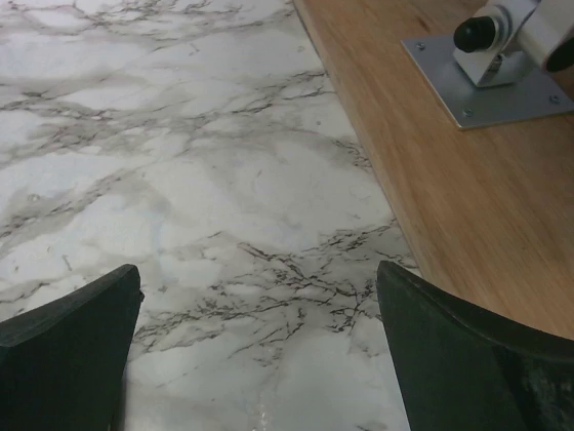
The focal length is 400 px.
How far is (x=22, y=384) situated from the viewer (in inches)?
3.01

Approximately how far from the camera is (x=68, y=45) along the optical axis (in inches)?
12.31

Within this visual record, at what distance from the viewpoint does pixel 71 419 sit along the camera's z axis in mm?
94

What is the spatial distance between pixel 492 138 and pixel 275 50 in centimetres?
17.9

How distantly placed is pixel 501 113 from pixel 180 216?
0.233m

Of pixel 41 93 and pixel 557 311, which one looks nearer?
pixel 557 311

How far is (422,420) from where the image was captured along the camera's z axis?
104 mm

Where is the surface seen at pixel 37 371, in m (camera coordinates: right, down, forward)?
(-0.052, 0.033, 0.082)

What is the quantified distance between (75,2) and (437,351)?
0.397 meters

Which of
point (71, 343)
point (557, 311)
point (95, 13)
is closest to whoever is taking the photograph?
point (71, 343)

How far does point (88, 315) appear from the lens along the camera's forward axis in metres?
0.104

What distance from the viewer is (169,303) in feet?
0.690

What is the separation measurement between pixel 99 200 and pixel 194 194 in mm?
57

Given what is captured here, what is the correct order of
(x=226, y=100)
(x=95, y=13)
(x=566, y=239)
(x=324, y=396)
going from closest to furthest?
(x=324, y=396)
(x=566, y=239)
(x=226, y=100)
(x=95, y=13)

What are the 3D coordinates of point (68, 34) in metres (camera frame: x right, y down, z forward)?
(-0.178, -0.147, 0.320)

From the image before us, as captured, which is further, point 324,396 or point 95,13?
point 95,13

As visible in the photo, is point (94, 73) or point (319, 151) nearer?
point (319, 151)

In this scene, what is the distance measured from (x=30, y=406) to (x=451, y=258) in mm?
208

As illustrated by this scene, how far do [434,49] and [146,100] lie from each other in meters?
0.227

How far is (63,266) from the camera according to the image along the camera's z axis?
0.215 m

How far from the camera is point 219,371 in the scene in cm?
19.4

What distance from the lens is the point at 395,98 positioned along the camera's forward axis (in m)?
0.295

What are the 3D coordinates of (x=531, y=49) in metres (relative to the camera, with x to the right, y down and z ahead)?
(0.153, -0.104, 0.256)
